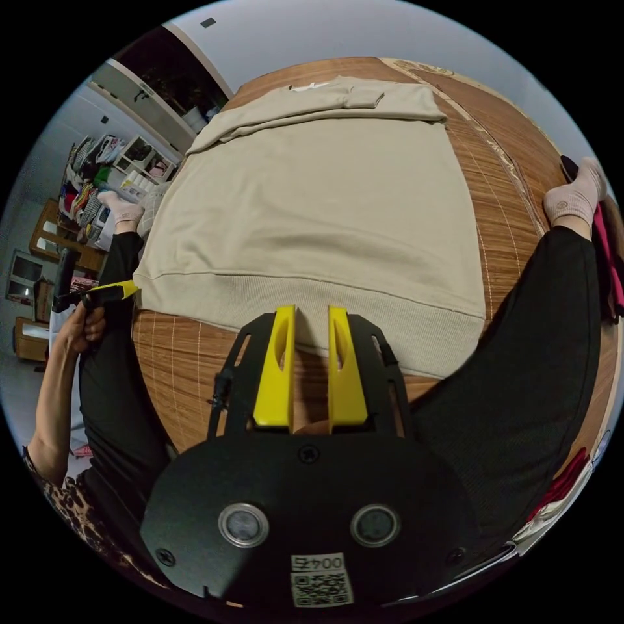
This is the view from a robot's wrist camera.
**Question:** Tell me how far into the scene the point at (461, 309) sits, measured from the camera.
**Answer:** 152 millimetres

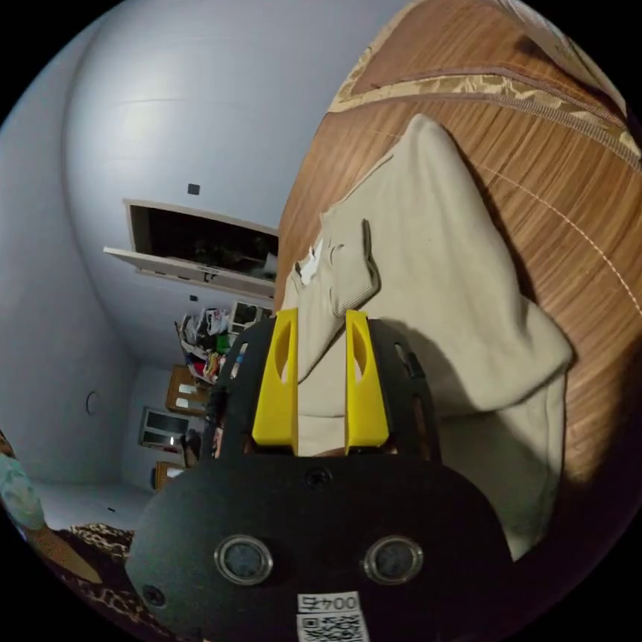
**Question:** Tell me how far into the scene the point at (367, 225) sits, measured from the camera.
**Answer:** 240 millimetres

